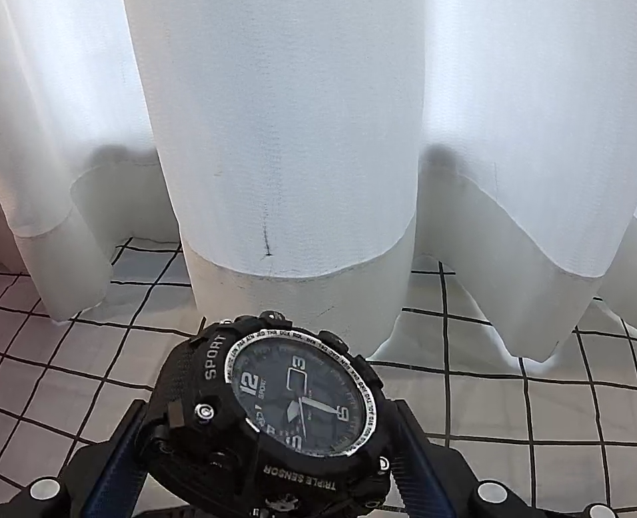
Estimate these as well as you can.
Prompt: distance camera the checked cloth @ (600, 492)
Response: 164 millimeters

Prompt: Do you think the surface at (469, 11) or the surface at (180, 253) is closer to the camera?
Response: the surface at (469, 11)

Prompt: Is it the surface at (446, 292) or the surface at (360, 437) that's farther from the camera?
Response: the surface at (446, 292)

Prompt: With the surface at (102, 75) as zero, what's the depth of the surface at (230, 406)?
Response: -173 millimeters

